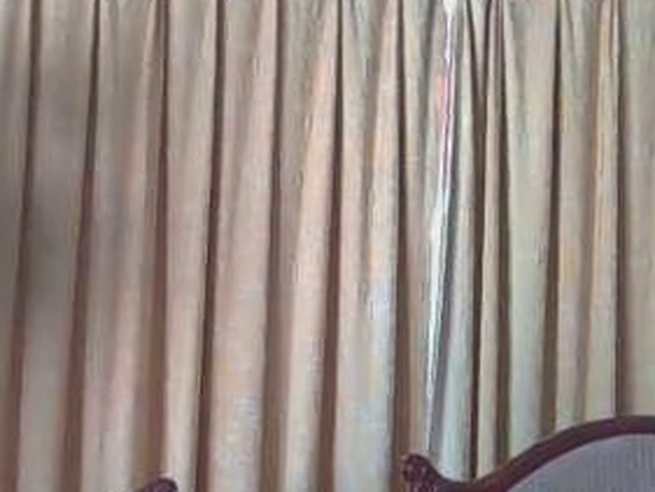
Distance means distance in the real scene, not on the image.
Euclidean point 241,367–point 444,19: 1.1 meters.
greater camera distance (point 159,266, point 472,488): Point 159,266.
point 623,43 camera depth: 2.9 meters.
